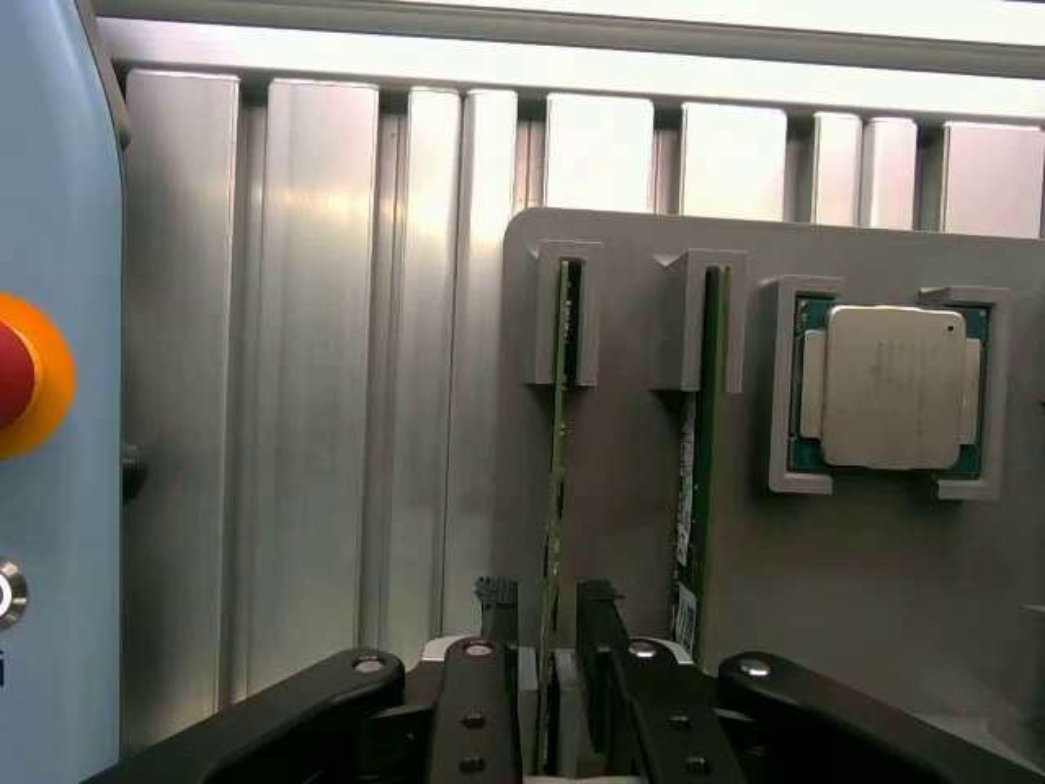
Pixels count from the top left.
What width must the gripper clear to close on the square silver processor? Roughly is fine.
approximately 39 mm

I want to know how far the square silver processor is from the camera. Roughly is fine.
approximately 169 mm

